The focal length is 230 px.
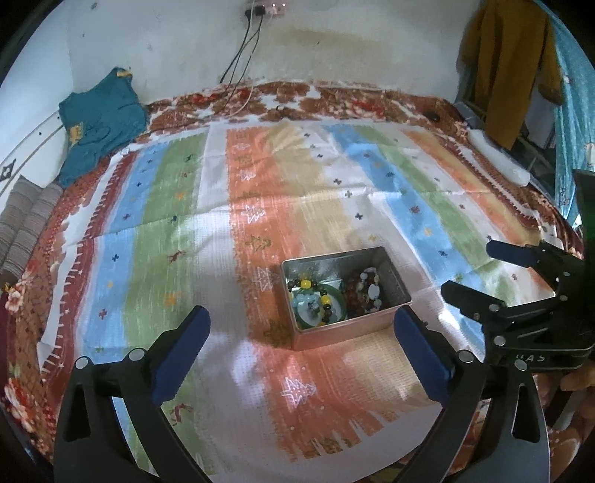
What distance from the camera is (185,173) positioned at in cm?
46.7

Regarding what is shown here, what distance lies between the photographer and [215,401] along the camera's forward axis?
0.628 ft

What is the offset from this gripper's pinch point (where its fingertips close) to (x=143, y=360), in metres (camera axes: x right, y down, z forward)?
(-0.058, 0.008, -0.069)

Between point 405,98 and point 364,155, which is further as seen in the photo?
point 405,98

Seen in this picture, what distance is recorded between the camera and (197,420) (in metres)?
0.172

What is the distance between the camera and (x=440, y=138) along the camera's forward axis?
2.587ft

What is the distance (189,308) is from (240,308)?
71 mm

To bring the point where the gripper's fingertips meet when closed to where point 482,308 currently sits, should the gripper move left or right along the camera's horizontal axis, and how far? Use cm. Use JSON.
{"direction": "right", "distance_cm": 10.9}

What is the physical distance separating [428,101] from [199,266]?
1.295 m

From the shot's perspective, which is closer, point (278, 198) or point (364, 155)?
point (278, 198)

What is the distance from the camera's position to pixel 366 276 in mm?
314

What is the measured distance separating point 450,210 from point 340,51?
0.884 m

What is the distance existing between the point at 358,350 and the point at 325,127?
667 mm

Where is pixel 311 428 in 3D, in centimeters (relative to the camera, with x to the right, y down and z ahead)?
(1.0, 18.5, 17.5)

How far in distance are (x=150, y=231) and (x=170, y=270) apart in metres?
0.104

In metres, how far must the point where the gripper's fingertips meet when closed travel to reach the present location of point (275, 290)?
0.184

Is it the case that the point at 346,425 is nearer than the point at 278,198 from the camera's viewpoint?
Yes

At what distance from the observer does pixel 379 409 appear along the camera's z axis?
19.3 centimetres

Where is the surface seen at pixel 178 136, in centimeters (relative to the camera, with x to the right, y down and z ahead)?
(-39.6, -35.0, 59.7)

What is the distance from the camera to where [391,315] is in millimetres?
244

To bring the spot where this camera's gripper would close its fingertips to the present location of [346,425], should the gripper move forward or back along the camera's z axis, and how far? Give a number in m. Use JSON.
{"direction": "forward", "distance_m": 0.048}

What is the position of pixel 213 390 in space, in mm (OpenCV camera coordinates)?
(-96, 159, 199)

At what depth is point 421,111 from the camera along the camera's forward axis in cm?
89.1

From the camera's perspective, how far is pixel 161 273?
0.303m

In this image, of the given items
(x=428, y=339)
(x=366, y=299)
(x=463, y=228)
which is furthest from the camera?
(x=463, y=228)

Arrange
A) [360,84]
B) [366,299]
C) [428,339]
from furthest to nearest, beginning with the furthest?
1. [360,84]
2. [366,299]
3. [428,339]

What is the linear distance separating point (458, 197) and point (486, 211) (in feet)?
0.360
